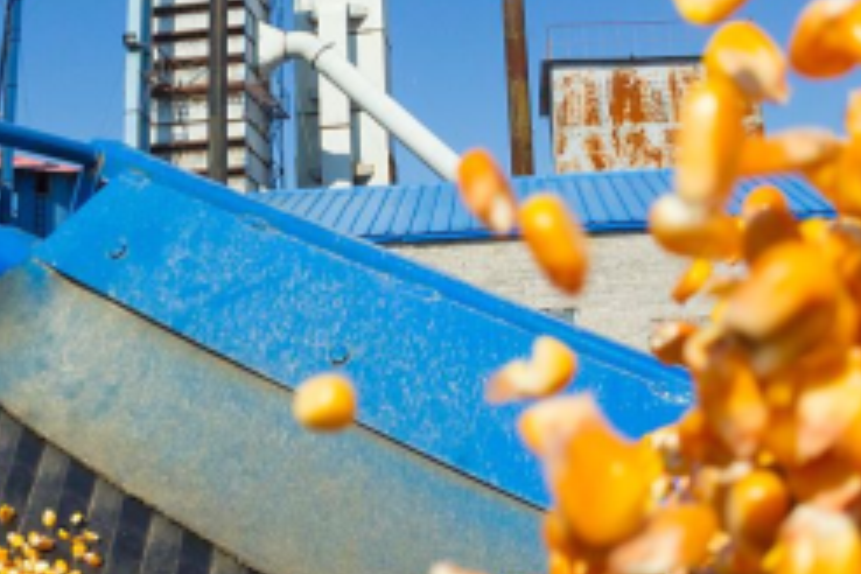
Determine the physical width of the blue painted steel panel at (337, 313). In m, please. Leave out the unit.
=> 0.36
Checking: how far is the blue painted steel panel at (337, 313) from my camera right now, in m? Leave out the unit.
=> 3.78
